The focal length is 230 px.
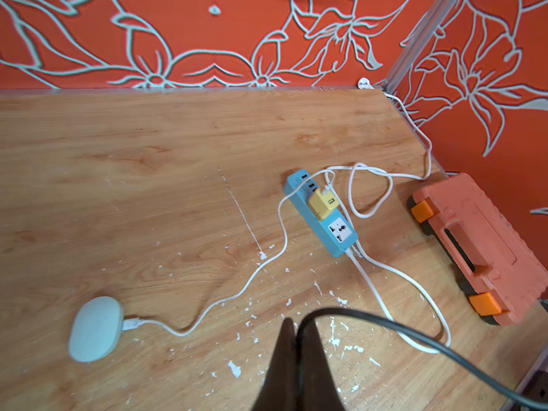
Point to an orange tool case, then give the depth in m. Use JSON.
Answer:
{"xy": [477, 245], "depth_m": 0.412}

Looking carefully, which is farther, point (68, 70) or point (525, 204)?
point (525, 204)

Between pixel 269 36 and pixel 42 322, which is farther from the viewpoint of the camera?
pixel 269 36

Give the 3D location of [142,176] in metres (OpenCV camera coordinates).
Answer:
(-0.207, -0.044, 0.393)

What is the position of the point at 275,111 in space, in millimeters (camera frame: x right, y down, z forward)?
(7, -207, 539)

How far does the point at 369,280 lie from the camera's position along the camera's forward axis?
14.48 inches

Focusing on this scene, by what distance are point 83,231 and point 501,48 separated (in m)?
0.885

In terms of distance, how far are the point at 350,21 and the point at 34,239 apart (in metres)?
0.703

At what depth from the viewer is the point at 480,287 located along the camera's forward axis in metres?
0.387

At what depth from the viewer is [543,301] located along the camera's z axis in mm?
507

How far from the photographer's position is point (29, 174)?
1.175 ft

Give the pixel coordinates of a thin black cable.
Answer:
[410, 328]

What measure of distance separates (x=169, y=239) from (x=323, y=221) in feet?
0.786

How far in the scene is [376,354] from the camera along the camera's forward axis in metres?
0.339

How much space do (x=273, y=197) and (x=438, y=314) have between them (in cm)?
35.4

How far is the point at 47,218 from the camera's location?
0.338 metres

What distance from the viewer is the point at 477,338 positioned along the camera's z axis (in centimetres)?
38.3

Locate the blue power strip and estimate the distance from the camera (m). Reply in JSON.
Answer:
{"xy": [326, 230], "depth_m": 0.385}

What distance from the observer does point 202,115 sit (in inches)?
18.88

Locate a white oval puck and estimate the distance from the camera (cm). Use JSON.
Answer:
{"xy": [96, 328], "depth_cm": 27.4}
